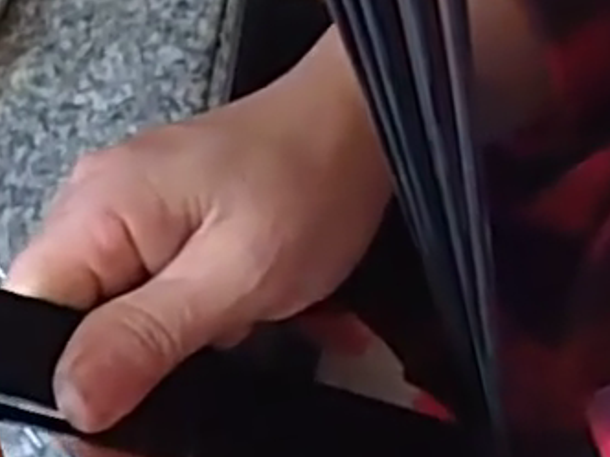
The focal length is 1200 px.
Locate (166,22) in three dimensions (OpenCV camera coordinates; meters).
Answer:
(-0.049, -0.072, 0.413)

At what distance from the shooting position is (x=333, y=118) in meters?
0.30

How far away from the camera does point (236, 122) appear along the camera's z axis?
30.0 centimetres

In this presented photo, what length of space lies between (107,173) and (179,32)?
5.44 inches

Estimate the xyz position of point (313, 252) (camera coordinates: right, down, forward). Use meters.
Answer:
(0.001, 0.006, 0.295)

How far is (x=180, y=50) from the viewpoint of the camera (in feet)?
1.34

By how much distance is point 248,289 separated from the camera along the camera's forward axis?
0.29 m

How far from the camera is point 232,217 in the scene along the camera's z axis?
0.29 meters

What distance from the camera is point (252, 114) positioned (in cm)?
30.4

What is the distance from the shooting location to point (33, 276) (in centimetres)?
28.1

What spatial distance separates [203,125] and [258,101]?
0.02 meters

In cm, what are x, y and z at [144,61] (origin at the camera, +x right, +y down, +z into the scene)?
(-5.5, -5.8, 40.7)

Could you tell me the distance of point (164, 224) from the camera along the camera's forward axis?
287 millimetres

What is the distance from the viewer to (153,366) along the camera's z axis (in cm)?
28.1
